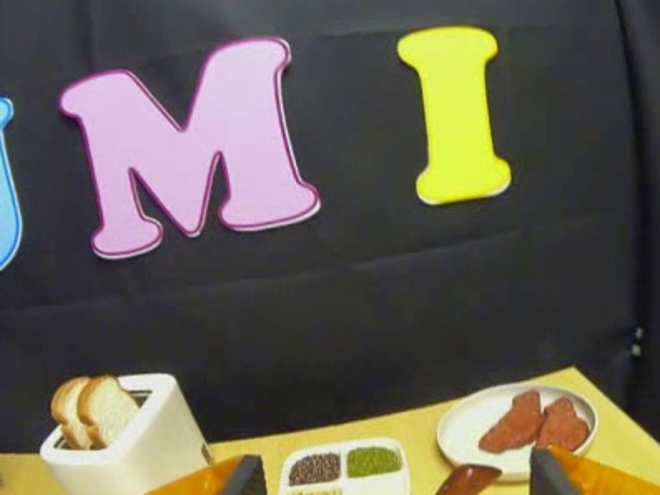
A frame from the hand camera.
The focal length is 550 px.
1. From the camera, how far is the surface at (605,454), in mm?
~490 millimetres.
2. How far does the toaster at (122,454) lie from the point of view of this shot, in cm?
~48.6 centimetres.
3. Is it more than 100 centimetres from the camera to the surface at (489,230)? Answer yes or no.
No.
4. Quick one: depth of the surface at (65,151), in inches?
~29.3 inches.
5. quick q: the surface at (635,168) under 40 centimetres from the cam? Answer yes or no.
No.
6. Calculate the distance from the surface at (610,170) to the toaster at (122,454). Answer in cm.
~87.2 centimetres.
